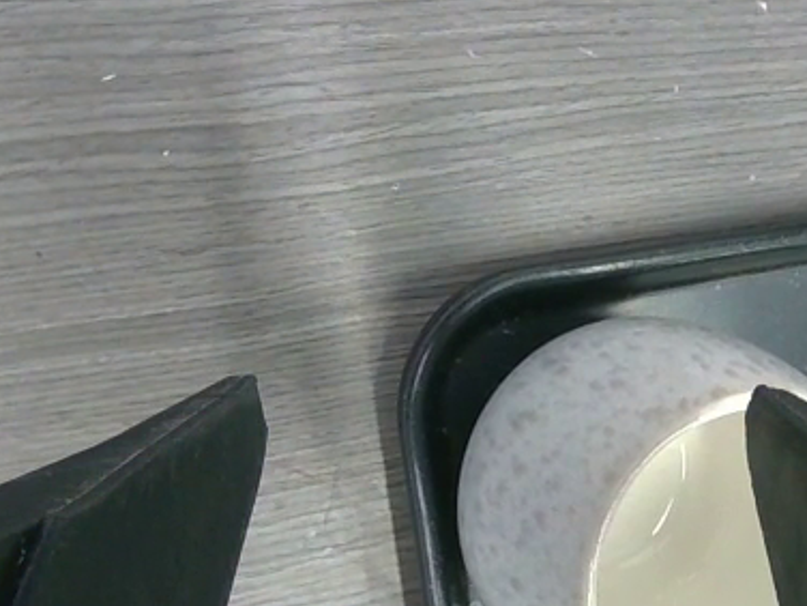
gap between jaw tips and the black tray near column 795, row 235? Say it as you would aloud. thirteen centimetres
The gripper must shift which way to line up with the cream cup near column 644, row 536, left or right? right
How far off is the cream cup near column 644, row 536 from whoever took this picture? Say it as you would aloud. twenty-five centimetres
